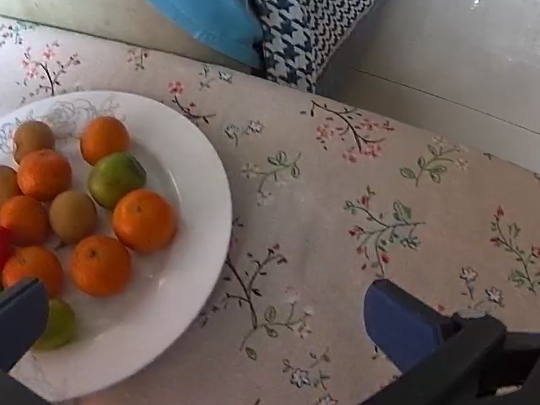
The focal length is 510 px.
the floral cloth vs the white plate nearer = white plate
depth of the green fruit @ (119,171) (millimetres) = 272
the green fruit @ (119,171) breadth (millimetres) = 32
